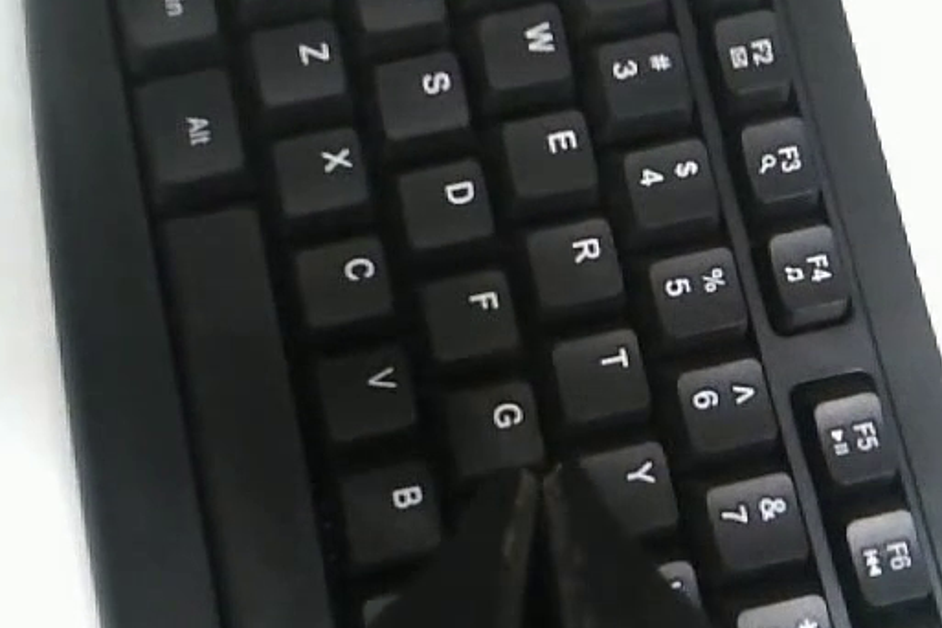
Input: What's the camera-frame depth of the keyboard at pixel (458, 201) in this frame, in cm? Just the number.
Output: 15.0
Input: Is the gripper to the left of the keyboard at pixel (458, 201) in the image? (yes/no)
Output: No.
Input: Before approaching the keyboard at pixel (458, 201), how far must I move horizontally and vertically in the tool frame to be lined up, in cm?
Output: 1.3 to the left, 4.1 up
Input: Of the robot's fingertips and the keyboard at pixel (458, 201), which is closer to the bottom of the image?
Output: The robot's fingertips.
